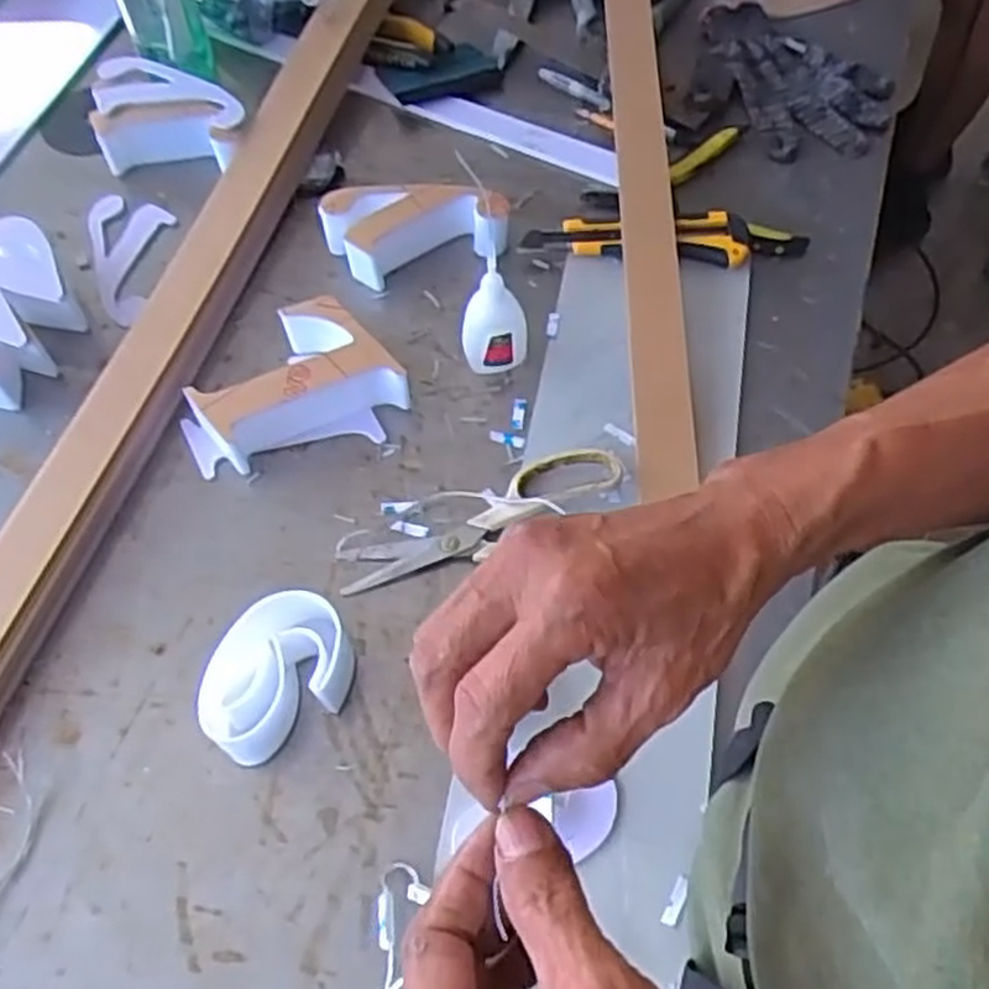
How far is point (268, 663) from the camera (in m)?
0.488
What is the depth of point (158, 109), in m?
0.715
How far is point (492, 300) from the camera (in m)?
0.581
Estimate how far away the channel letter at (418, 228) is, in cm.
68.4
